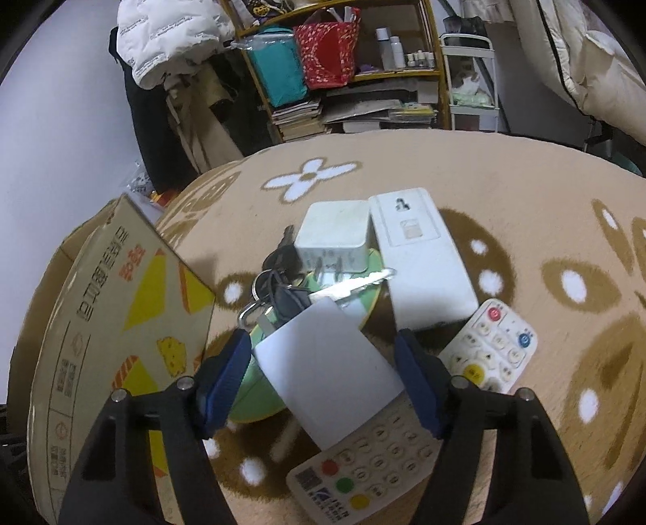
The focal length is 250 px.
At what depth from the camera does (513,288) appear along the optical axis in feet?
0.402

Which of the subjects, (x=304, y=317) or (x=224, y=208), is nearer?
(x=304, y=317)

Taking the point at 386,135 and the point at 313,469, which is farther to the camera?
the point at 386,135

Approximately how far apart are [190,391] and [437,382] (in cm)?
8.1

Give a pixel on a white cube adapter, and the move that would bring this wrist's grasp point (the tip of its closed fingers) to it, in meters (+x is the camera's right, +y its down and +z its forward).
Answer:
(333, 238), offset (0.005, -0.055, 0.024)

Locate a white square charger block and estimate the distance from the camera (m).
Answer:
(331, 371), 0.105 m

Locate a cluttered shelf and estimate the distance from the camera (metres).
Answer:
[344,72], 0.626 metres

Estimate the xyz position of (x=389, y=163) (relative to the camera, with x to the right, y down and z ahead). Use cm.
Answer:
(7.1, -11.2, 24.2)

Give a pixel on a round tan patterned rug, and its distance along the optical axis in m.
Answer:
(524, 225), 0.147 m

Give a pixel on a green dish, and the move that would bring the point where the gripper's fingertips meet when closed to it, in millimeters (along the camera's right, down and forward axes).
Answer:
(250, 400), offset (-43, 41, -3)

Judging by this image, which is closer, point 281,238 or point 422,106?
point 281,238

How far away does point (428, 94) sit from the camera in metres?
0.714

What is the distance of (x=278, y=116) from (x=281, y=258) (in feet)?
2.882

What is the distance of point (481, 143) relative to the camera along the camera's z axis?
236 mm

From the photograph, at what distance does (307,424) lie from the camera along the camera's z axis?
0.308ft

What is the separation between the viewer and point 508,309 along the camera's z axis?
0.345 ft

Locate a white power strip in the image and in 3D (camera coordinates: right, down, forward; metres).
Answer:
(423, 262), at (0.060, -0.004, 0.140)

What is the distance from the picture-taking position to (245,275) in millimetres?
190

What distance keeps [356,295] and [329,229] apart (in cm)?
4.5

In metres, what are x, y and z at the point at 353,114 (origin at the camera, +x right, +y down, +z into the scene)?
(0.118, -0.578, 0.805)

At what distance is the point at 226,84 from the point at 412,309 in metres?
1.097

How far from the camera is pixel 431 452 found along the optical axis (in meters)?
0.078

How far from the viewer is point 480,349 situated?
99mm
